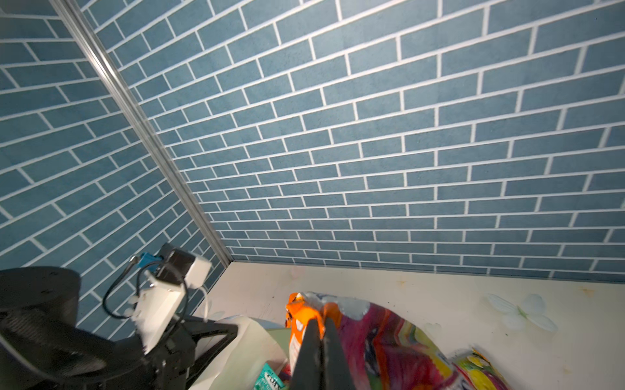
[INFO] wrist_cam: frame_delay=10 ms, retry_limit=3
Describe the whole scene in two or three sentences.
A pale surface with a faint flower design sits below walls covered in blue-grey brick-patterned tiles with white lines. Colourful crumpled items, including bright orange and dark red patterned ones, lie near the bottom centre. Dark gripper parts are in front of them, and a robot arm with black and white parts and cables is at the lower left.
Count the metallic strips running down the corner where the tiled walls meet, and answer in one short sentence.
There is one metallic strip.
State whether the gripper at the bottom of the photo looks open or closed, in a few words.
It looks closed.
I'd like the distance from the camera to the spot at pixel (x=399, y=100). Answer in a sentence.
Its depth is about 16.8 inches.
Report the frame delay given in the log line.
10 ms
